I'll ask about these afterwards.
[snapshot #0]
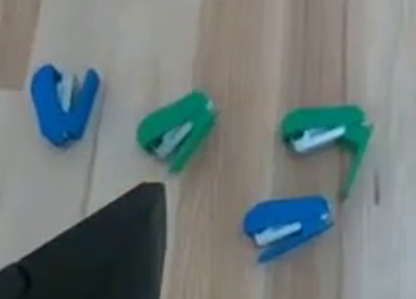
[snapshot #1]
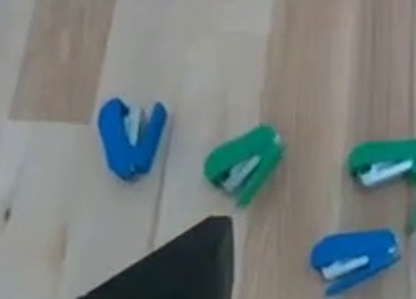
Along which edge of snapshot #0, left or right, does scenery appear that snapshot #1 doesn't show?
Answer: right
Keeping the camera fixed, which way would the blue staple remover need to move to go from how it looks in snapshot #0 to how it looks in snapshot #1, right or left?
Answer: right
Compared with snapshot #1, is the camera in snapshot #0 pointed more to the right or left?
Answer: right
